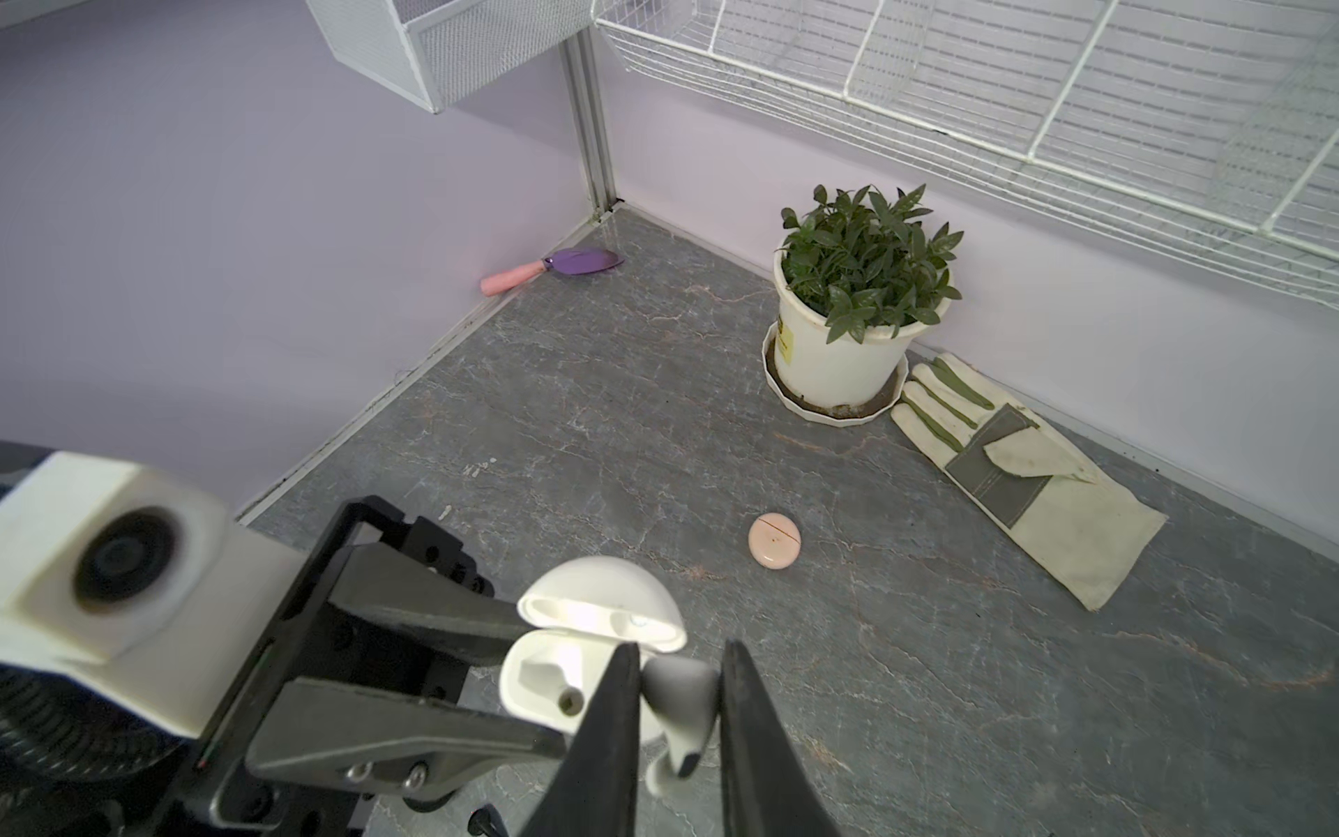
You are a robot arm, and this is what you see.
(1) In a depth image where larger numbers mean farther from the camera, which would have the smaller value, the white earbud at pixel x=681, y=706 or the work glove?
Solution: the white earbud
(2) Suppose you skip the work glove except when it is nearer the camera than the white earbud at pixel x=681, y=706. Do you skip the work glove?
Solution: yes
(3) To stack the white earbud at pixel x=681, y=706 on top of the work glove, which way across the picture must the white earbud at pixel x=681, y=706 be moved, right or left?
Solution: right
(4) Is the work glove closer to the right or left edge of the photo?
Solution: right
